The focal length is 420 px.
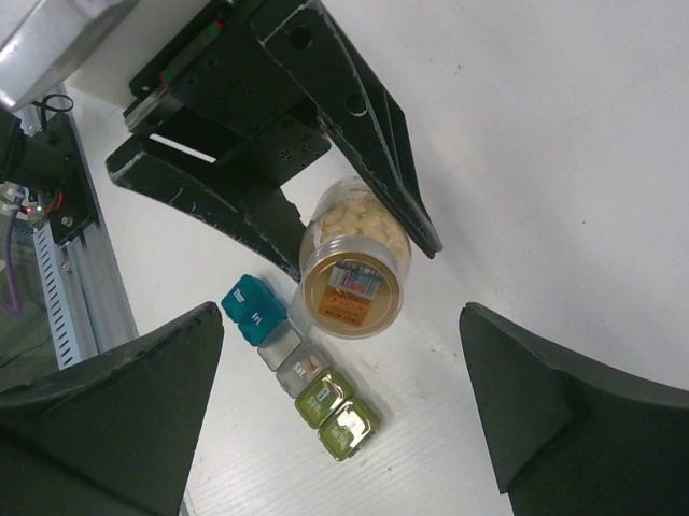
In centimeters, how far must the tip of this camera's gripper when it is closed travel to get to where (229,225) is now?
7.1

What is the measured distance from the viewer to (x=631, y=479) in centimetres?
6.4

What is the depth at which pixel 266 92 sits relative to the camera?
167 mm

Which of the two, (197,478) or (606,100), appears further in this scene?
(197,478)

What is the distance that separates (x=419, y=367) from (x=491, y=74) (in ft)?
0.811

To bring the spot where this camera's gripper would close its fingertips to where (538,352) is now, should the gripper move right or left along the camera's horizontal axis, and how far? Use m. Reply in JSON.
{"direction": "right", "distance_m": 0.046}

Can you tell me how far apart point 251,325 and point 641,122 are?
0.336m

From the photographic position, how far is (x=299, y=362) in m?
0.336

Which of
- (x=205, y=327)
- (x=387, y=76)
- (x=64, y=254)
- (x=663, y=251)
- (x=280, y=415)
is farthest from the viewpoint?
(x=64, y=254)

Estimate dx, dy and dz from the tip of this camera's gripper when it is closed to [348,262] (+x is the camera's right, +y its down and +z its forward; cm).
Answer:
(0.2, -1.7, 0.4)

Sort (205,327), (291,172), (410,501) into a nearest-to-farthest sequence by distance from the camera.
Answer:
(205,327)
(291,172)
(410,501)

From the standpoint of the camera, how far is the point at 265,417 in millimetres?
361

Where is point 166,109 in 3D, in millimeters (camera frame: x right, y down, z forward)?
(-69, -59, 160)

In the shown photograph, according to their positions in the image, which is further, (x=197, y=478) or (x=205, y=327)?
(x=197, y=478)

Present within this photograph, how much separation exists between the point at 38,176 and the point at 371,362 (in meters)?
0.474

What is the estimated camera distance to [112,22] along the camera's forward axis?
107 millimetres

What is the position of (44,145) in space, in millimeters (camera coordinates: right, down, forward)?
(-375, -144, 516)

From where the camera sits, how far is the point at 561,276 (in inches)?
11.58

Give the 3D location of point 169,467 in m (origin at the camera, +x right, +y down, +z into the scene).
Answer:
(-0.044, 0.051, 0.104)

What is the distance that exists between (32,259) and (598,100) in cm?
67.3

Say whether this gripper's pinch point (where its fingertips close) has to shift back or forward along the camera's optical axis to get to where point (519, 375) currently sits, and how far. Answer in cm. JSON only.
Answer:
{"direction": "back", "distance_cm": 5.0}

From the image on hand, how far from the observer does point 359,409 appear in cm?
30.9

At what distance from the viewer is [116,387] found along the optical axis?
79mm

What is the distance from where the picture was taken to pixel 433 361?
1.038 ft

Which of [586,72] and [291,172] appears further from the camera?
[586,72]

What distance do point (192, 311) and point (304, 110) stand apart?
0.111 meters

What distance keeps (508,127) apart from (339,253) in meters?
0.246
